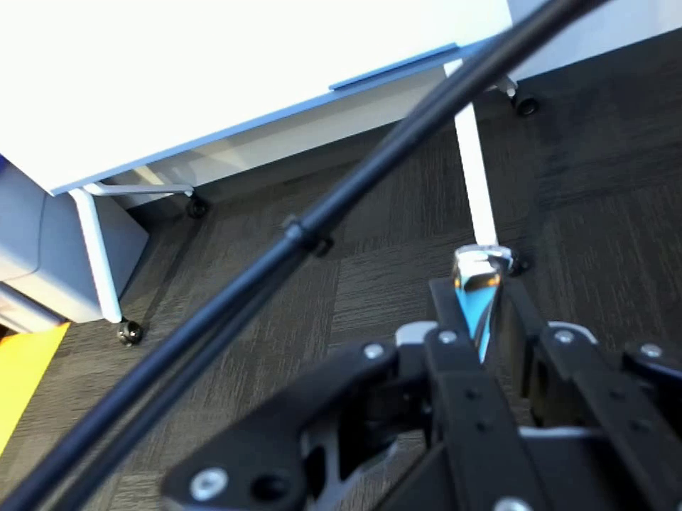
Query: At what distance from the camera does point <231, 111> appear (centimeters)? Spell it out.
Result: One hundred thirty-eight centimetres.
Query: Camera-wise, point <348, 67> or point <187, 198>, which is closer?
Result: Point <348, 67>.
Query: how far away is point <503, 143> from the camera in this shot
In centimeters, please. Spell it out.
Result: One hundred fifty-four centimetres.
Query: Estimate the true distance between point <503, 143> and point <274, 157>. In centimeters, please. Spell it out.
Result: Eighty-two centimetres.
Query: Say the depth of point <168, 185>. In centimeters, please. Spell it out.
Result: One hundred ninety-six centimetres.
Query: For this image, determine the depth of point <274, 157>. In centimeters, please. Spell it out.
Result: One hundred ninety-one centimetres.
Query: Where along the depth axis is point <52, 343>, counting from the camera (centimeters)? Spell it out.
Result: One hundred ninety-three centimetres.
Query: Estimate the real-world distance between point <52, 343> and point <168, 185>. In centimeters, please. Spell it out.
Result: Sixty-nine centimetres.
